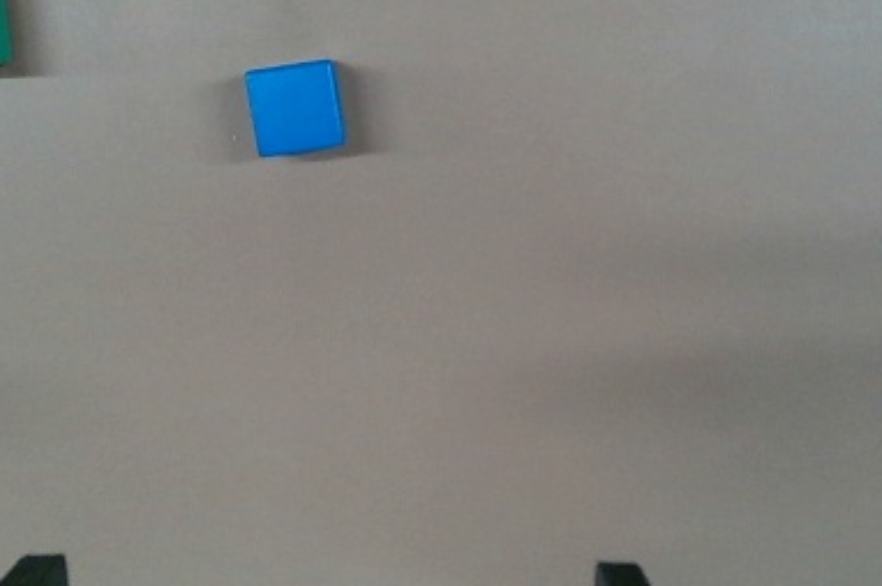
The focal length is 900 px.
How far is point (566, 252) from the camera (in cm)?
57.2
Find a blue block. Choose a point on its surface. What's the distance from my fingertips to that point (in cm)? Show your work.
Where the fingertips would meet: at (342, 582), depth ≈ 16.4 cm
Blue block: at (294, 102), depth ≈ 50.2 cm
Ahead = object depth - fingertip depth = 50.2 - 16.4 = 33.8 cm
Right of the fingertips ≈ -4.9 cm
Down from the fingertips ≈ -14.7 cm
Distance = √(ahead² + right² + down²) = √(33.8² + (-4.9)² + (-14.7)²) = 37.2 cm
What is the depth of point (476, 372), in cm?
58.8
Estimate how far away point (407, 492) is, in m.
0.60
